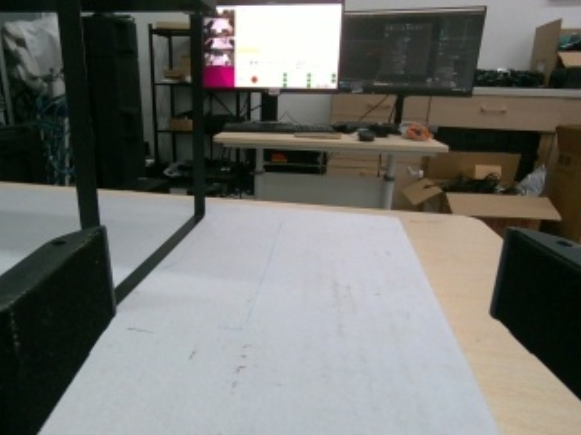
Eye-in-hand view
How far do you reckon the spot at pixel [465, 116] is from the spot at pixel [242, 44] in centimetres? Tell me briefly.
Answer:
Best guess: 140 centimeters.
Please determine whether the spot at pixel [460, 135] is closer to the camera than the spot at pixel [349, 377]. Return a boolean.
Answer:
false
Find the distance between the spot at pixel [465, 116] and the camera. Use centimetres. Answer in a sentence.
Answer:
It's roughly 232 centimeters from the lens.
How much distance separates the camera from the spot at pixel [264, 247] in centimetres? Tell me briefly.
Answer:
Maybe 35 centimeters.
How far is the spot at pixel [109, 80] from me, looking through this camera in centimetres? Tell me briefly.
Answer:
226 centimeters, roughly.
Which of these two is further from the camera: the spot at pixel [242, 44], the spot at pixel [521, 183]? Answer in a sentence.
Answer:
The spot at pixel [521, 183] is farther.
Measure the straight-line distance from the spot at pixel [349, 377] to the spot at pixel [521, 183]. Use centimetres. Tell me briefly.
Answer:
~238 centimeters
